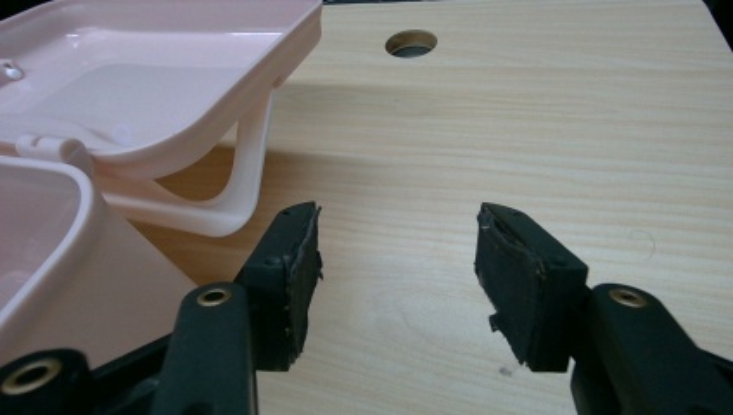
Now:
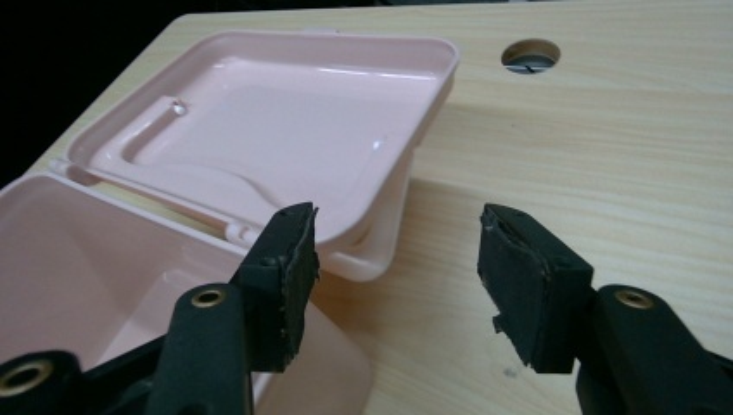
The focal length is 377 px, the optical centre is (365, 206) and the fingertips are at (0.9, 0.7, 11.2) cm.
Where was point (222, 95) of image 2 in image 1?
[74, 65]
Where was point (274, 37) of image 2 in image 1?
[134, 1]
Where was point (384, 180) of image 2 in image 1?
[218, 101]
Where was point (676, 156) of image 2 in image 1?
[538, 117]
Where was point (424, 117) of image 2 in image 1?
[274, 50]
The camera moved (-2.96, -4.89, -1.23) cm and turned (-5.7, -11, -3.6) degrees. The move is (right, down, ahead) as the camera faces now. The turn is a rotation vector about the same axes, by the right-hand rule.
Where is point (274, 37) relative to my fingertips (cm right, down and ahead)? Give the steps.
Same point in image 1: (134, 1)
Lens distortion: small
With the camera's turn undone = (134, 1) rotated by (5.7, 11, 3.6) degrees = (227, -41)
Disparity in y = -41 − 37 = -78 px
Pixels from centre = -41 − 206 = -247 px
Depth = (focal length × move down − pixels from centre × move ahead) ÷ disparity = (377 × (-4.89) − (-247) × (-1.23)) ÷ (-78) = (-1843.53 − 303.81) ÷ (-78) = -2147.34 ÷ (-78) = 27.5 cm
Right of the camera = (x − centre x) × depth ÷ focal length = (274 − 365) × 27.5 ÷ 377 = -6.6 cm
Down from the camera = (y − centre y) × depth ÷ focal length = (37 − 206) × 27.5 ÷ 377 = -12.3 cm
From the fingertips = (right, down, depth) − fingertips = (-6.6, -12.3, 27.5) − (0.9, 0.7, 11.2) = (-7.5, -13.0, 16.3) cm
Between the fingers? no
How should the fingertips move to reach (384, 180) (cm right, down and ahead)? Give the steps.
Same point in image 1: (218, 101)
Lens distortion: small
With the camera's turn undone = (218, 101) rotated by (5.7, 11, 3.6) degrees = (301, 59)
Disparity in y = 59 − 180 = -121 px
Pixels from centre = 59 − 206 = -147 px
Depth = (focal length × move down − pixels from centre × move ahead) ÷ disparity = (377 × (-4.89) − (-147) × (-1.23)) ÷ (-121) = (-1843.53 − 180.81) ÷ (-121) = -2024.34 ÷ (-121) = 16.7 cm
Right of the camera = (x − centre x) × depth ÷ focal length = (384 − 365) × 16.7 ÷ 377 = 0.8 cm
Down from the camera = (y − centre y) × depth ÷ focal length = (180 − 206) × 16.7 ÷ 377 = -1.2 cm
From the fingertips = (right, down, depth) − fingertips = (0.8, -1.2, 16.7) − (0.9, 0.7, 11.2) = (-0.1, -1.9, 5.5) cm
Between the fingers? no
